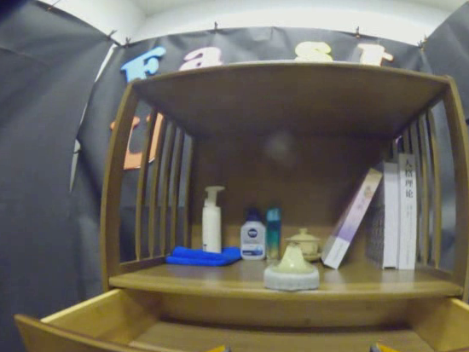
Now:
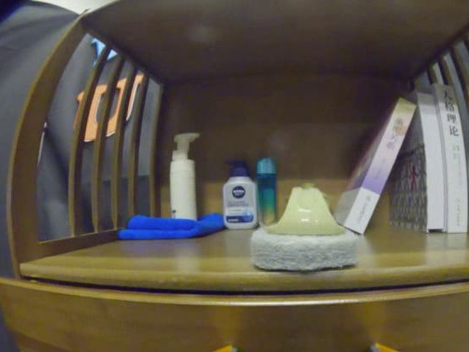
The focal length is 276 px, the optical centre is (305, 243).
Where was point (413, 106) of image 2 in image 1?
[380, 174]
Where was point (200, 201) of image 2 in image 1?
[224, 238]
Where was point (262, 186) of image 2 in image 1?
[270, 229]
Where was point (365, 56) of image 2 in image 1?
[352, 126]
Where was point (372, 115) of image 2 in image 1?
[354, 174]
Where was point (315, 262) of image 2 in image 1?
[294, 287]
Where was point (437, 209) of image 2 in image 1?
[392, 252]
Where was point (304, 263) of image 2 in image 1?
[289, 287]
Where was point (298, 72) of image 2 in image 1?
[301, 136]
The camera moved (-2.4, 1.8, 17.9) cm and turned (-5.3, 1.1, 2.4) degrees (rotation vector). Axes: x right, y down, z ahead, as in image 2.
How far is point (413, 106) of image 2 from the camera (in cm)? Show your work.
Match in image 1: (380, 174)
Lens distortion: too large to triangulate
Estimated depth ≈ 32.9 cm
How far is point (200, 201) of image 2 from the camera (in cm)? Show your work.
Match in image 1: (224, 238)
Lens distortion: too large to triangulate
Estimated depth ≈ 50.0 cm
